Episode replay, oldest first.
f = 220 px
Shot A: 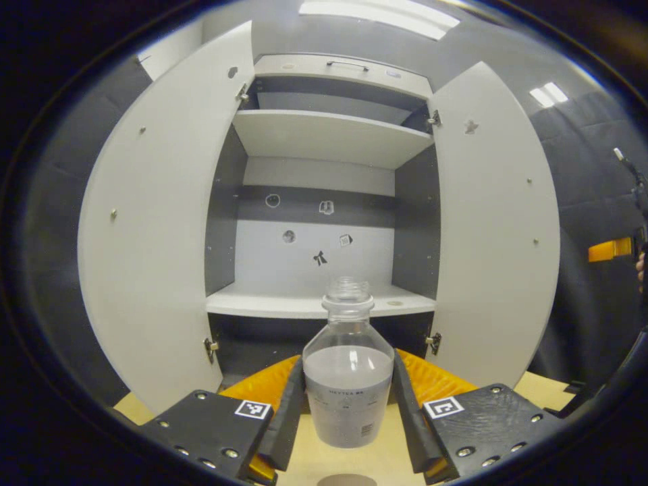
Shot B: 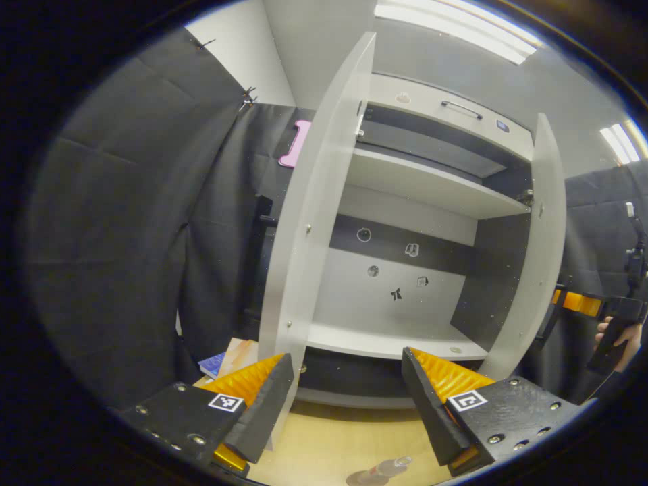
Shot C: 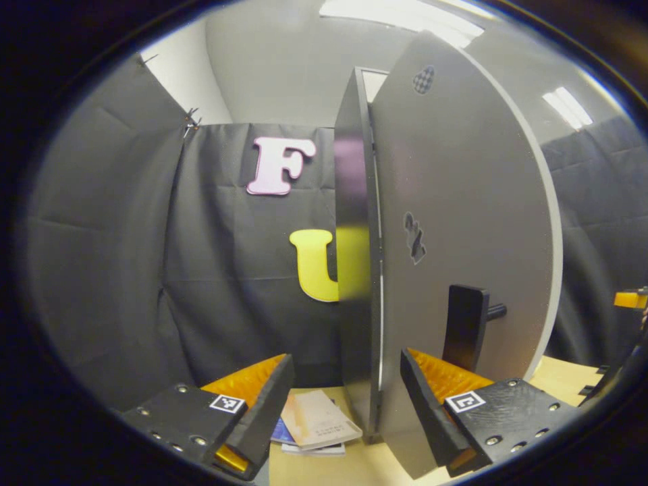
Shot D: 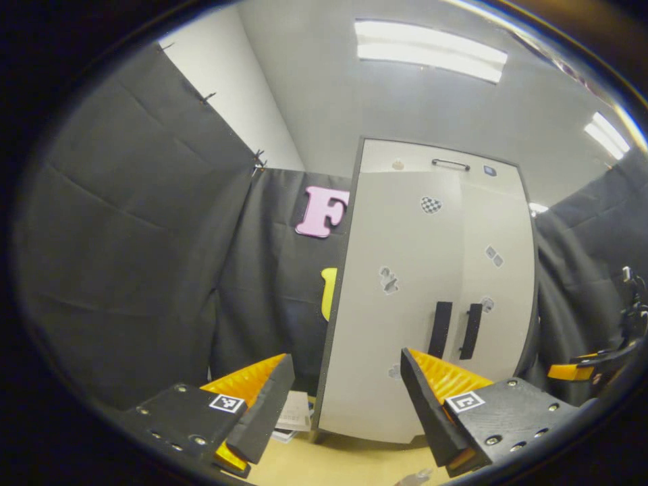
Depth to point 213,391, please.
7.2 cm

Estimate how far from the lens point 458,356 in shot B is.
40.4 cm

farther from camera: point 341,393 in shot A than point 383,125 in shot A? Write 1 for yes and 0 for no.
0

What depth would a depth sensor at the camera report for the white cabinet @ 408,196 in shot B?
65.3 cm

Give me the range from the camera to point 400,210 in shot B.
69.0 cm

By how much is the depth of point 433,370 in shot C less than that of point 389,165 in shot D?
12.1 cm

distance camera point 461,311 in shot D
15.2 cm

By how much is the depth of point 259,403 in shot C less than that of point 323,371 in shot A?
3.0 cm

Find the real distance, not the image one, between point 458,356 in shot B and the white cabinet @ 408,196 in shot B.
57.1 cm

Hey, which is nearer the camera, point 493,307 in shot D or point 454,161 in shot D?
Point 493,307 in shot D

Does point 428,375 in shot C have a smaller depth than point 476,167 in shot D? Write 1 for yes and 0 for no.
1

